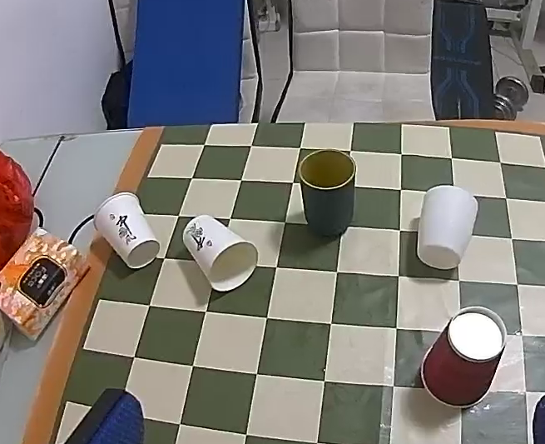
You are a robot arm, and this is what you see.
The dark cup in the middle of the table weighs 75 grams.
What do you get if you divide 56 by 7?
8
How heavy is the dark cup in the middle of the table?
75 grams
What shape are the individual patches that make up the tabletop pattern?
Square
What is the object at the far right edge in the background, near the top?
A dumbbell
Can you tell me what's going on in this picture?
Several cups are spread out on a table with a checked surface, with pale padded seats and some exercise gear behind it.
Estimate the distance from the camera to the red paper cup at x=463, y=357.
~46.1 centimetres
